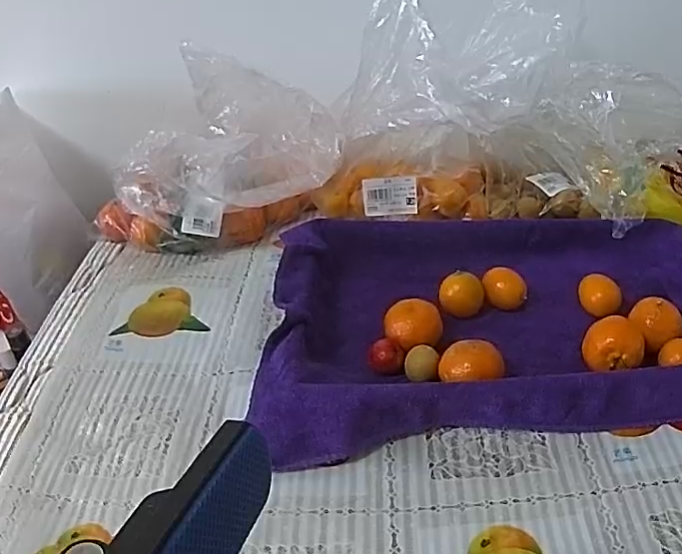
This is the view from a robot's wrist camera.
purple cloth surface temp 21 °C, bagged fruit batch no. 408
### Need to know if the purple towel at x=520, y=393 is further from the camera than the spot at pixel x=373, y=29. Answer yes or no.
No

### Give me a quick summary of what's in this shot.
Oranges and a few smaller fruits sit on a purple cloth with raised edges on a patterned tablecloth, with clear plastic bags of fruit behind and part of a gripper at the bottom.

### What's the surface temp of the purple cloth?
The purple cloth's surface temp is 21 °C.

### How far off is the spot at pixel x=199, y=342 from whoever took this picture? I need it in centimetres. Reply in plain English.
Maybe 47.6 cm.

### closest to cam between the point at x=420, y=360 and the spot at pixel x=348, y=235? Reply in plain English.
The closer one is the point at x=420, y=360.

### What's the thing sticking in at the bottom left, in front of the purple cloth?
It's a dark blue and black gripper finger.

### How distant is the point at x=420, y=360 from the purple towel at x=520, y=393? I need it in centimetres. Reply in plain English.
Close to 7.4 cm.

